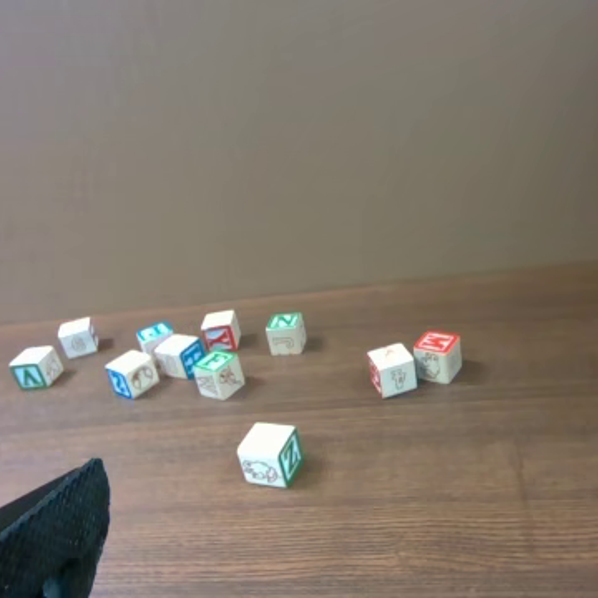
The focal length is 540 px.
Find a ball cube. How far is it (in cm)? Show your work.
Position in the image: (132, 367)
Edges: (111, 385), (153, 364)
Span in pixels = √((153 − 111)² + (385 − 364)²) = 47 px
Actual span ≈ 4.0 cm
Distance from the camera = focal length × actual span ÷ span in pixels = 540 × 4.0 ÷ 47 = 46.0 cm
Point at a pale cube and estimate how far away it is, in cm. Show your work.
Position in the image: (216, 371)
Edges: (212, 353), (225, 399)
Span in pixels = √((225 − 212)² + (399 − 353)²) = 48 px
Actual span ≈ 4.1 cm
Distance from the camera = focal length × actual span ÷ span in pixels = 540 × 4.1 ÷ 48 = 46.1 cm
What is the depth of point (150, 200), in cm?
60.5
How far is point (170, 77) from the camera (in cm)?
54.6
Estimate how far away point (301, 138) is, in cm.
56.8
